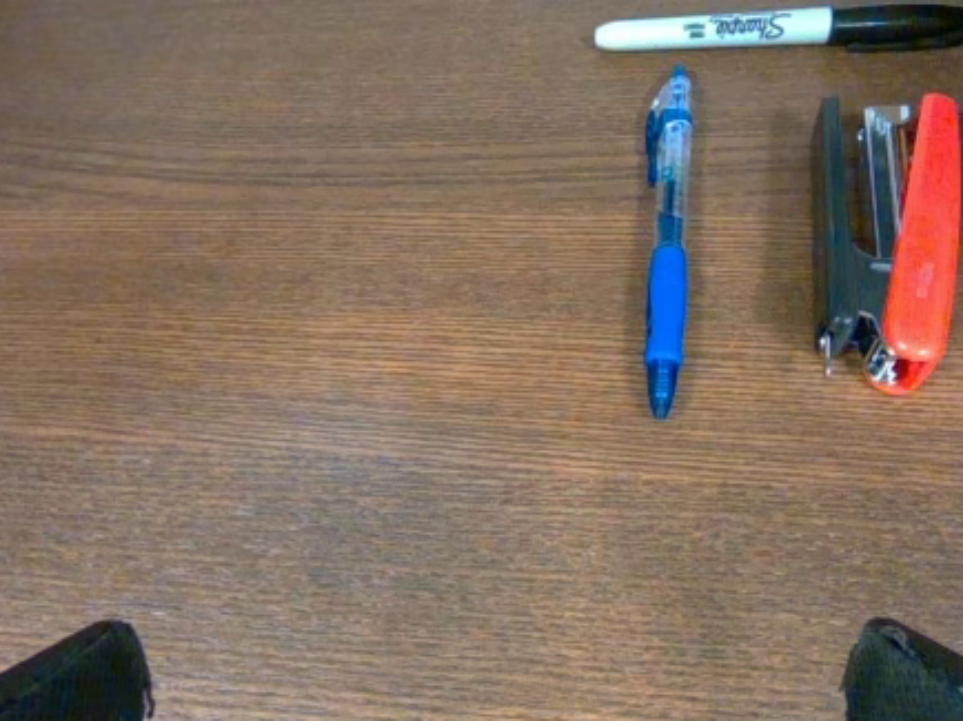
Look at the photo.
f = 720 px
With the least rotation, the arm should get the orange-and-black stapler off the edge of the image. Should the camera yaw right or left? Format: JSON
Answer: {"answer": "left"}
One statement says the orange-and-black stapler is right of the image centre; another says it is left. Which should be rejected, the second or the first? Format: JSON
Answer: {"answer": "the second"}
